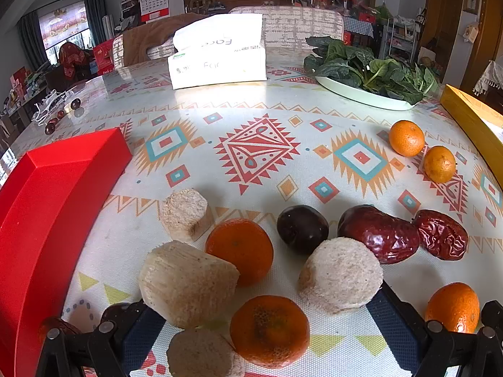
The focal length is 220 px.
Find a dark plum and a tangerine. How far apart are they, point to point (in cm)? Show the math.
Dark plum: at (303, 228), depth ≈ 11.1 cm
Tangerine: at (270, 331), depth ≈ 7.8 cm
Gap across the image ≈ 4.2 cm
Depth gap = 11.1 - 7.8 = 3.3 cm
Total distance = sqrt(gap across the image^2 + depth gap^2) = sqrt(4.2^2 + 3.3^2) = 5.3 cm
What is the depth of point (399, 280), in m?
0.113
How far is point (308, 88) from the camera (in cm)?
26.6
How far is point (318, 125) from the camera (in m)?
0.206
